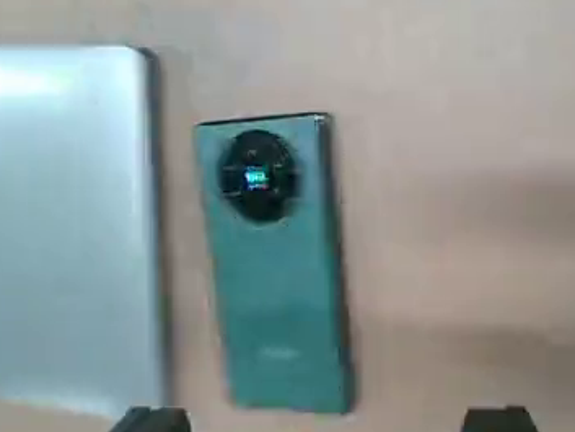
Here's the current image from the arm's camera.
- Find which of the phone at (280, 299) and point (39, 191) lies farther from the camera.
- Point (39, 191)
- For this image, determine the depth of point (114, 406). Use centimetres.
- ~38.8 cm
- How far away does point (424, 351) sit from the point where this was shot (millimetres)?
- ~314 mm
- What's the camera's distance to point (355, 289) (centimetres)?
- ~32.2 cm
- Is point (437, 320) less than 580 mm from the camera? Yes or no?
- Yes
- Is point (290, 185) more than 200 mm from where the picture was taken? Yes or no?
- Yes
